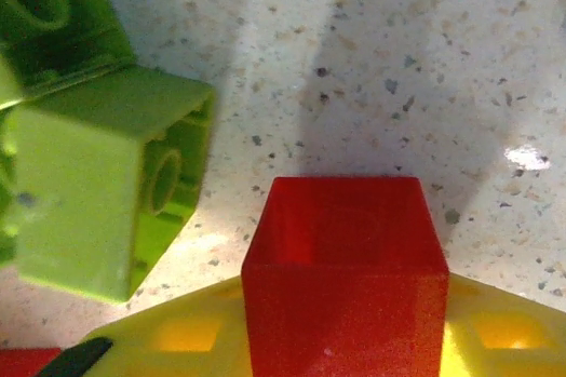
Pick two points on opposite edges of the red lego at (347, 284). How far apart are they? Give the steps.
Physical size ≈ 3.4 cm
Endpoints: (242, 284), (447, 284)
Size in the image = 447 − 242 = 205 px
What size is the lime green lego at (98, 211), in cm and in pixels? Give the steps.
Physical size ≈ 4.0 cm
Endpoints: (88, 294), (117, 71)
Size in the image = √((117 − 88)² + (294 − 71)²) = 225 px
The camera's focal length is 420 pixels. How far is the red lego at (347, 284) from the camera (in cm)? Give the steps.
Depth = focal length × physical size ÷ size in the image = 420 × 3.4 ÷ 205 = 7.0 cm
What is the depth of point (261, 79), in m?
0.088
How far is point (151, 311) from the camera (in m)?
0.071
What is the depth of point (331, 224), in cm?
7.8
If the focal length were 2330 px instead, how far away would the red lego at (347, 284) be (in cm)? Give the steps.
Depth = focal length × physical size ÷ size in the image = 2330 × 3.4 ÷ 205 = 38.6 cm
